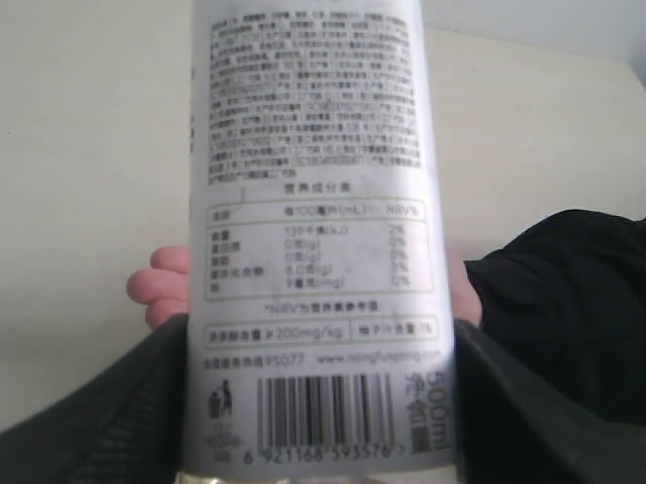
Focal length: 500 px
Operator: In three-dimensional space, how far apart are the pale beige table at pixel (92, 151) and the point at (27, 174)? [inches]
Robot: 1.7
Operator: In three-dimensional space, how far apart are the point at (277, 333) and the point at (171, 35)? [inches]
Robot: 16.2
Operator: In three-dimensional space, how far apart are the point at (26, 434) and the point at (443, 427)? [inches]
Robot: 2.8
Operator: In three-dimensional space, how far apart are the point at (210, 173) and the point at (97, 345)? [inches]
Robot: 8.8
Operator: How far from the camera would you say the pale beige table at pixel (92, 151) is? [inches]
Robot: 14.1
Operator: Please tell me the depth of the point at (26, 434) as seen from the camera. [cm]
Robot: 6.8
